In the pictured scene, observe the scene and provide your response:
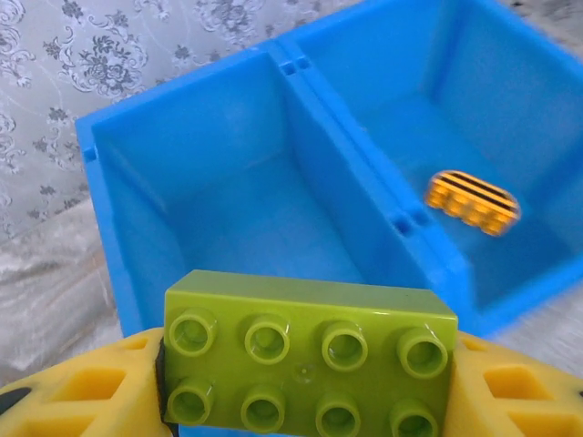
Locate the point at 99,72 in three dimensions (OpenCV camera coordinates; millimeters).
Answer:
(-159, -119, 287)

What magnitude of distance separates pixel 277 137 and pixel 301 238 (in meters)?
0.095

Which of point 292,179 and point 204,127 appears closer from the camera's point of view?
point 204,127

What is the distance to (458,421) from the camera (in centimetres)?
6.8

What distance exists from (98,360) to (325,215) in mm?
247

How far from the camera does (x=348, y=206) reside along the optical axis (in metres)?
0.234

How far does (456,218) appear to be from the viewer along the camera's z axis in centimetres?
29.6

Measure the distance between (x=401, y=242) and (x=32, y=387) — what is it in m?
0.153

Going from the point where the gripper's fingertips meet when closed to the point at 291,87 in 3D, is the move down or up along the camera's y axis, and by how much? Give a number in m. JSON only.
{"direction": "up", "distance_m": 0.121}

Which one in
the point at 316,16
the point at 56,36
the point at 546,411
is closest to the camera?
the point at 546,411

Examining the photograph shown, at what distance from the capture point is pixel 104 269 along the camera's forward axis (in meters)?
0.313

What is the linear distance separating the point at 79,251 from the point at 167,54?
0.636 ft

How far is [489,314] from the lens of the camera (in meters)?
0.210

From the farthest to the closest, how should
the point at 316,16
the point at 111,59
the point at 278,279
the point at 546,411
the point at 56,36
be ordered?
1. the point at 316,16
2. the point at 111,59
3. the point at 56,36
4. the point at 278,279
5. the point at 546,411

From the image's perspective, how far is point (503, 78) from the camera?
0.259 m

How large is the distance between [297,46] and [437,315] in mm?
228

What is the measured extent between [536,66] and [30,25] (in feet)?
1.112

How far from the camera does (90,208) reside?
0.344 meters

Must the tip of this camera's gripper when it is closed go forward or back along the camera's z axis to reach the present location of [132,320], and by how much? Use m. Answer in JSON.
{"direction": "forward", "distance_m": 0.082}

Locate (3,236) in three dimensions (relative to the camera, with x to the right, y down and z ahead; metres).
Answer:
(-0.283, 0.017, 0.342)

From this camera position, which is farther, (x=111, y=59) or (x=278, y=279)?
(x=111, y=59)

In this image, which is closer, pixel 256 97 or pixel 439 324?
pixel 439 324

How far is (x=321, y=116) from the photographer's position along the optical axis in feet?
0.717

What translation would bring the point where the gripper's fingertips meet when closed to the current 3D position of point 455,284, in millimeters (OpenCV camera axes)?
(76, -3, 79)

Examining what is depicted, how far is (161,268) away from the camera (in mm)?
248

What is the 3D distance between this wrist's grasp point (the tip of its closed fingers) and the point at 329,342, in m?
0.024

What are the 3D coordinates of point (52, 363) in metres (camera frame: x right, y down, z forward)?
(-0.193, 0.115, 0.280)
